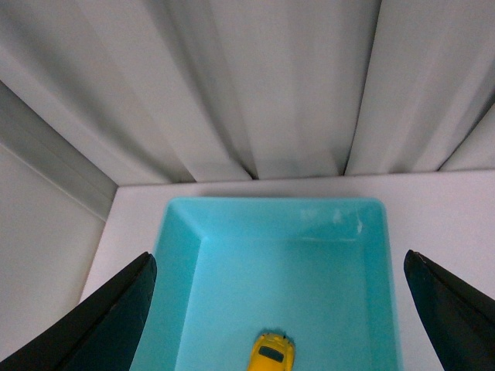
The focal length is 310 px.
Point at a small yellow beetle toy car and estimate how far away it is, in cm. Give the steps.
Pixel: (272, 353)
Endpoints: (251, 352), (294, 352)
Apparent size = 294 - 251 = 43 px
Actual size ~ 4.7 cm
Depth = focal length * actual size / apparent size = 310 * 4.7 / 43 = 33.9 cm
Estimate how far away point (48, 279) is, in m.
0.402
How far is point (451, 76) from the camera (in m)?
0.276
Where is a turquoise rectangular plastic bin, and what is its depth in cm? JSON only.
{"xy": [295, 267], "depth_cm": 39.6}
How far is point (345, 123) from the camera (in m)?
0.351
